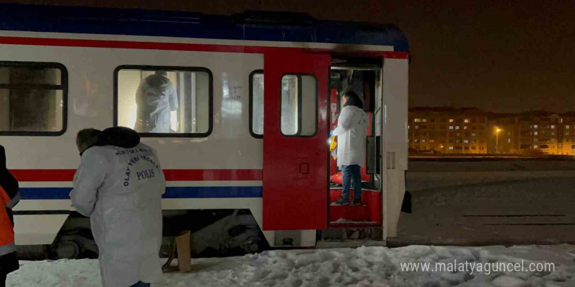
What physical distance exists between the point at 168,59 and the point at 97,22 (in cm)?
96

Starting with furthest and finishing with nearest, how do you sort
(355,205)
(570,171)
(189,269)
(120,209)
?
(570,171) > (355,205) > (189,269) > (120,209)

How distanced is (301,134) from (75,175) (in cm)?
337

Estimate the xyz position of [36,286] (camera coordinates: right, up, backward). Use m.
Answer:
(-2.70, -1.53, -5.00)

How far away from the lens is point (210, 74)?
5.78 meters

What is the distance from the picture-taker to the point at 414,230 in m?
8.23

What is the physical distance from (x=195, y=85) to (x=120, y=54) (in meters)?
0.95

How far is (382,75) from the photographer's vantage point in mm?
6242

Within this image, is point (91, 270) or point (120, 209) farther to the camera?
point (91, 270)

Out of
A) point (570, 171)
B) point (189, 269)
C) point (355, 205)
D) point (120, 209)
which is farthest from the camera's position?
point (570, 171)

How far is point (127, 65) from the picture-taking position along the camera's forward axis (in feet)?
18.5

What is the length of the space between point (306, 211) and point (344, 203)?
107cm

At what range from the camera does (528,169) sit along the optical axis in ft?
77.3

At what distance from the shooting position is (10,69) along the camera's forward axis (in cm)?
548

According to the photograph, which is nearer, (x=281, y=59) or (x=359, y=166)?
(x=281, y=59)

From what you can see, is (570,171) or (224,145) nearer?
(224,145)

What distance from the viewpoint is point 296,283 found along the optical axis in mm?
5121

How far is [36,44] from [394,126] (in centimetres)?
457

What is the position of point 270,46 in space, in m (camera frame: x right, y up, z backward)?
(-0.21, 1.23, -5.91)

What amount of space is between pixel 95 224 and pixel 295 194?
3.19m

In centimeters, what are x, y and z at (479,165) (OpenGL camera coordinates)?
(1071, -122, -2586)

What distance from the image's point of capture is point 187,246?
547 centimetres

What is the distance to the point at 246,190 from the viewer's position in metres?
5.80
